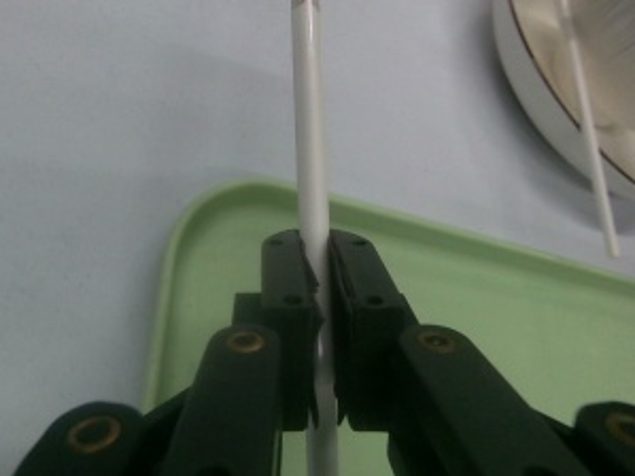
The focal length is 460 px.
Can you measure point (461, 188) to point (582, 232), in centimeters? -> 9.2 centimeters
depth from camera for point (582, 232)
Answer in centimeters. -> 27.5 centimeters
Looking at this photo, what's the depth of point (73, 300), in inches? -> 4.7 inches
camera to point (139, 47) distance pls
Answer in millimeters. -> 163 millimeters
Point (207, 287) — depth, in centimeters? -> 13.9 centimeters
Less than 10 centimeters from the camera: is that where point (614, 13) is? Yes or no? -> No
